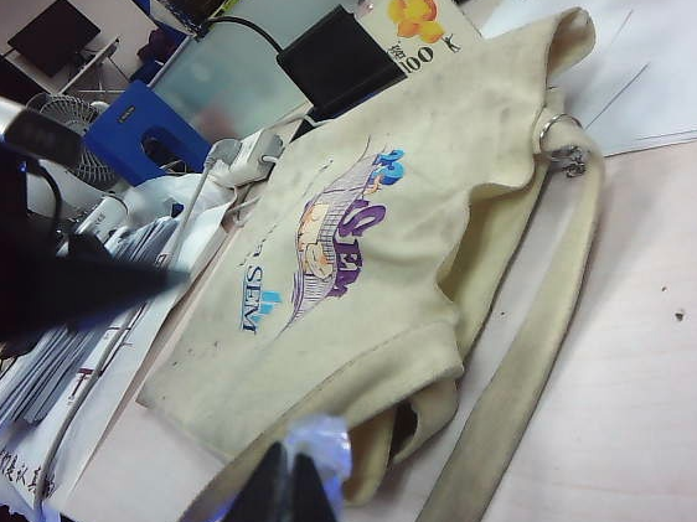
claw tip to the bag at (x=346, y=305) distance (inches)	10.8
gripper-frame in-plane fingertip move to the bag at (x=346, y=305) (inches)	0.3 right; 6.1 down
